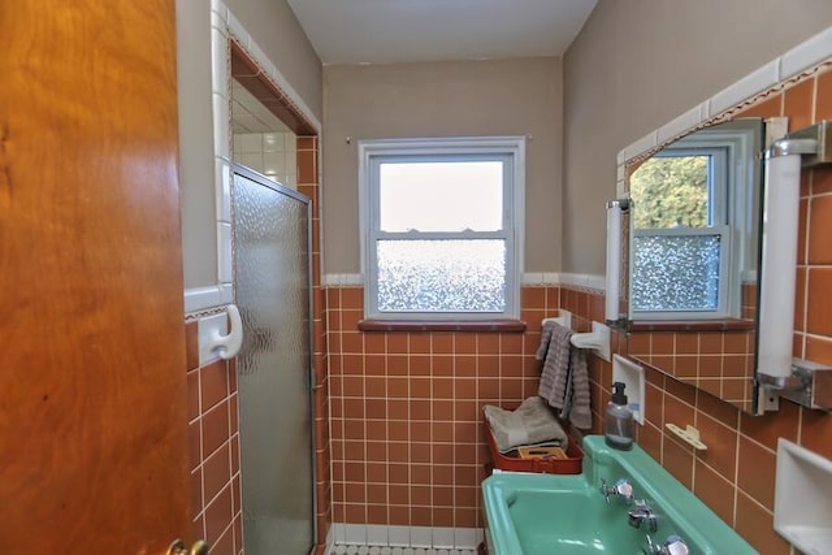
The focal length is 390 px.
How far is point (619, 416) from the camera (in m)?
1.171
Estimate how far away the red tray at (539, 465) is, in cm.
146.7
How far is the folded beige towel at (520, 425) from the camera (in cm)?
163.0
